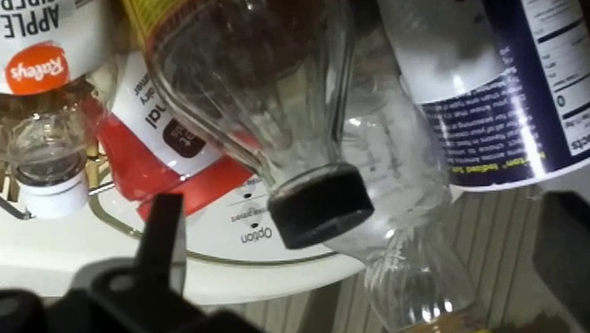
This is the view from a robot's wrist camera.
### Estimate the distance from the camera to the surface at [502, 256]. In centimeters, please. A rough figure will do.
88 cm

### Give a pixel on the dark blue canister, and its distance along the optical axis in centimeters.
[547, 31], 30 cm

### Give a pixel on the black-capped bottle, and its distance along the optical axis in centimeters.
[238, 20], 19 cm

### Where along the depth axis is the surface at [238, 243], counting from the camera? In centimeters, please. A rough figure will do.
49 cm

